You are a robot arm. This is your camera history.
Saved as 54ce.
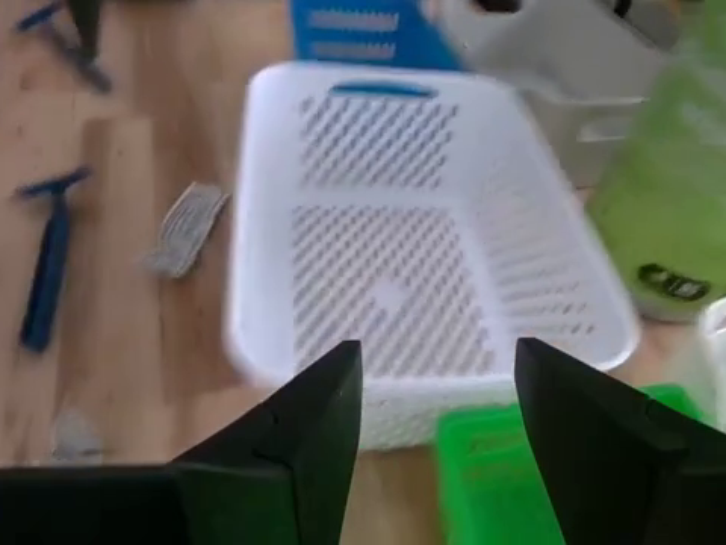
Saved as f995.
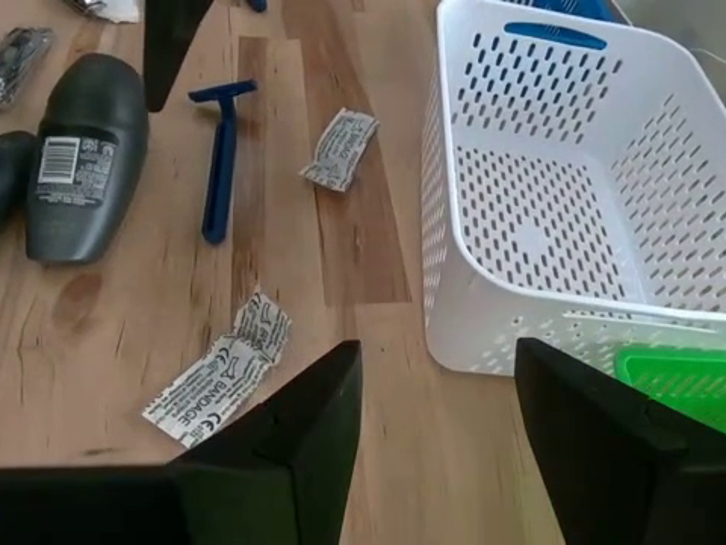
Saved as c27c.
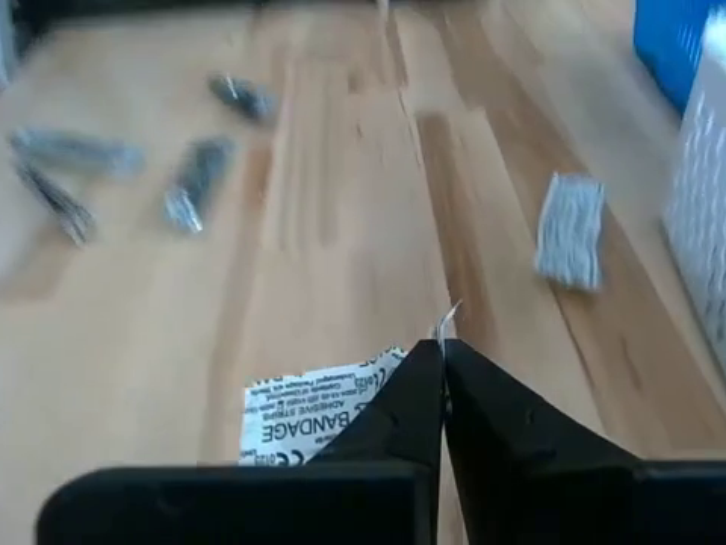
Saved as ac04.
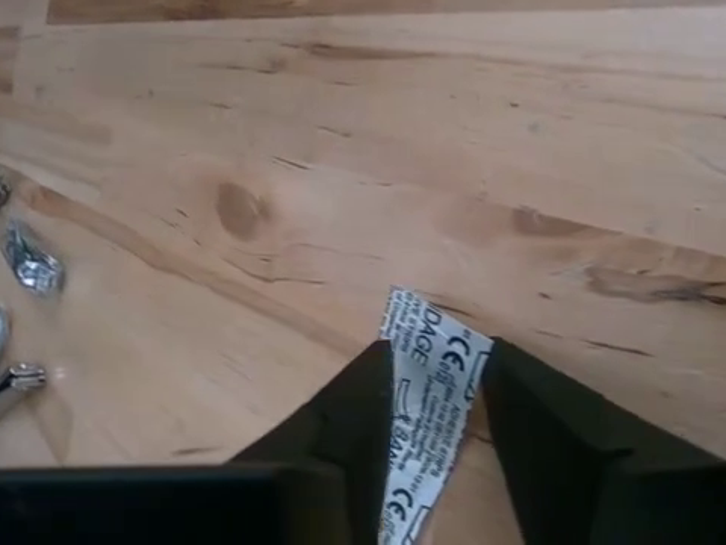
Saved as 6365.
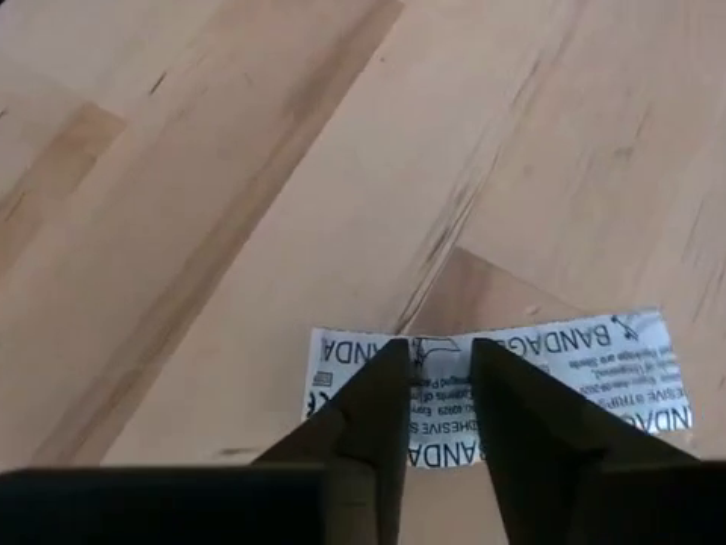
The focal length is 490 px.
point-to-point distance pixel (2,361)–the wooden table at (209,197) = 4.6 centimeters
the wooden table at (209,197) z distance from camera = 9.6 centimeters
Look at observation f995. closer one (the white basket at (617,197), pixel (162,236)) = pixel (162,236)
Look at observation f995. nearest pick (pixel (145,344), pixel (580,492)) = pixel (580,492)
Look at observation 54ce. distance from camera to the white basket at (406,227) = 31.8 centimeters
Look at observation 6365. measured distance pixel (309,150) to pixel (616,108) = 6.6 centimeters
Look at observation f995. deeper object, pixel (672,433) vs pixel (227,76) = pixel (227,76)
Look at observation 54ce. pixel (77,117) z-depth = 36.0 centimeters
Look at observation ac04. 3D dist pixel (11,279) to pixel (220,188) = 17.1 centimeters
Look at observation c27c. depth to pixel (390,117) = 31.2 centimeters
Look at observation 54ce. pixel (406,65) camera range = 43.6 centimeters
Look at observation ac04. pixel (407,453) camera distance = 11.0 centimeters
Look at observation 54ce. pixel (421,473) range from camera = 21.9 centimeters
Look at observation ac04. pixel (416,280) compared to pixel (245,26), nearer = pixel (416,280)
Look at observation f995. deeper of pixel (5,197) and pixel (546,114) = pixel (546,114)
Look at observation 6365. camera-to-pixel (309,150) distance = 10.0 centimeters
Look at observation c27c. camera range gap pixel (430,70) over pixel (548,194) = 10.4 centimeters
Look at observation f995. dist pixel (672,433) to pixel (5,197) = 27.7 centimeters
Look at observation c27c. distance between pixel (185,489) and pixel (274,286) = 19.1 centimeters
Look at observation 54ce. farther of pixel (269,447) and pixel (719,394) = pixel (719,394)
